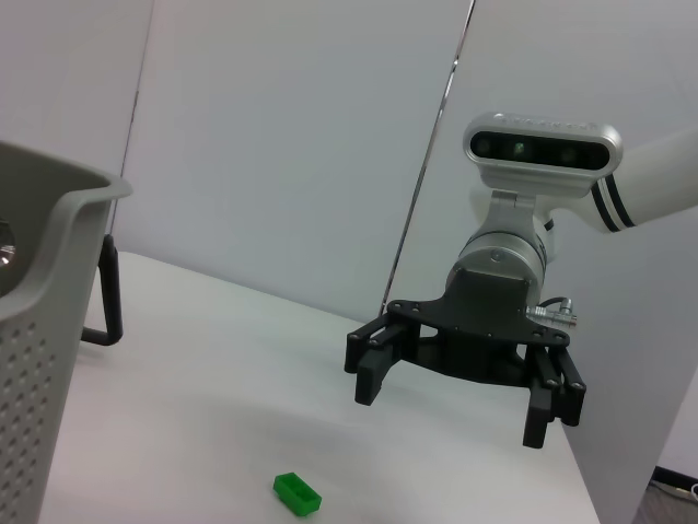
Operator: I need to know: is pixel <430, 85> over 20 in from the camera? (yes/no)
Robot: Yes
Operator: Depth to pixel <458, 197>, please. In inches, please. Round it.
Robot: 33 in
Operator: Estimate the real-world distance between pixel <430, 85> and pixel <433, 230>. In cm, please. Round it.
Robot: 18 cm
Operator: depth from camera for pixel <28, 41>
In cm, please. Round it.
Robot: 74 cm
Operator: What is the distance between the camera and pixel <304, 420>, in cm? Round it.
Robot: 55 cm
